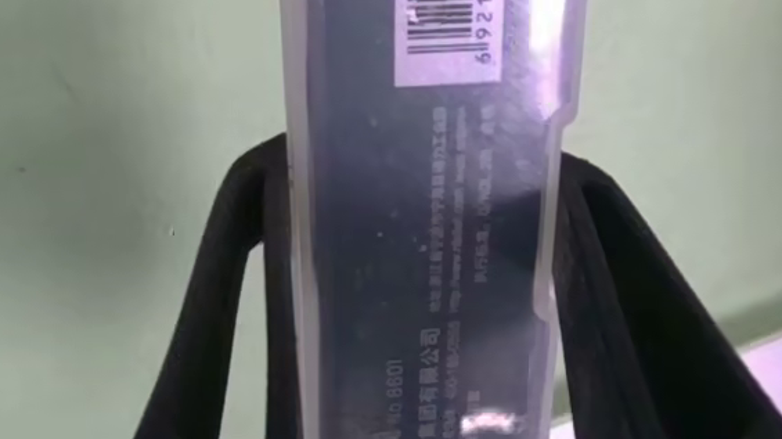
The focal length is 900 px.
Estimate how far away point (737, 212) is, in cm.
26.5
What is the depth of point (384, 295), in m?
0.140
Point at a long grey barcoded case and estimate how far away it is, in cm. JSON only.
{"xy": [435, 161], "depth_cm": 13.3}
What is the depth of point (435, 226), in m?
0.137
